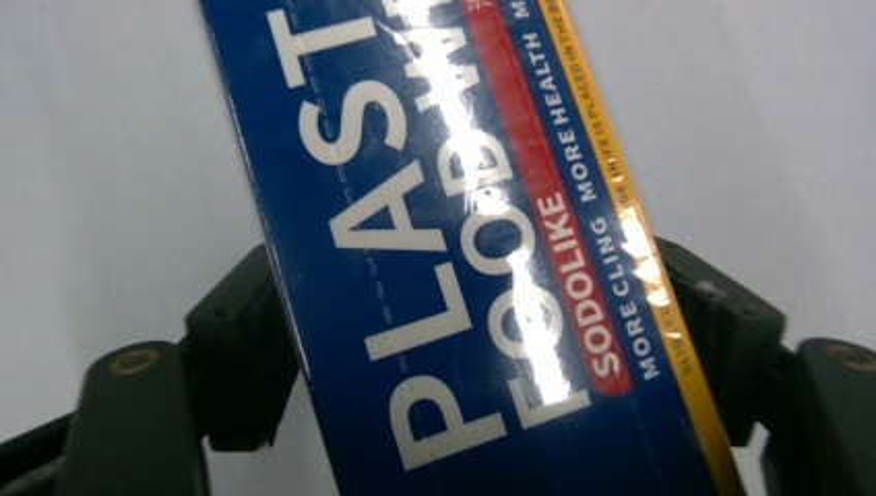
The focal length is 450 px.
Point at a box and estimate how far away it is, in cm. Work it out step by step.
Location: (507, 381)
Opposite edges: (285, 299), (635, 198)
Apparent span = √((635 - 285)² + (299 - 198)²) = 364 px
Real span ≈ 4.6 cm
Depth = focal length × real span / apparent span = 450 × 4.6 / 364 = 5.7 cm
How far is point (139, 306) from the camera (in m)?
0.105
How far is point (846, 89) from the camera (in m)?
0.131
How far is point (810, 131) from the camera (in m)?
0.128
